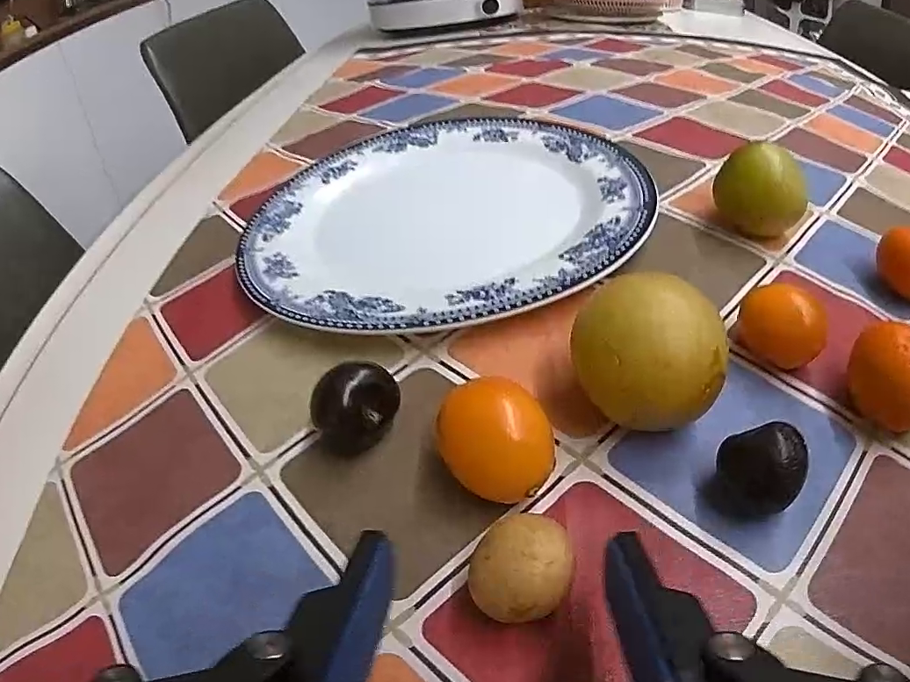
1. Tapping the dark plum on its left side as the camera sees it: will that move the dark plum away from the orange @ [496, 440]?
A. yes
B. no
B. no
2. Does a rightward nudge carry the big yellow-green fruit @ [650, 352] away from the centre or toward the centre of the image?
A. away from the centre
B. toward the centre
A. away from the centre
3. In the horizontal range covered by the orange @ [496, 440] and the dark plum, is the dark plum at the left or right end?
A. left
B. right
A. left
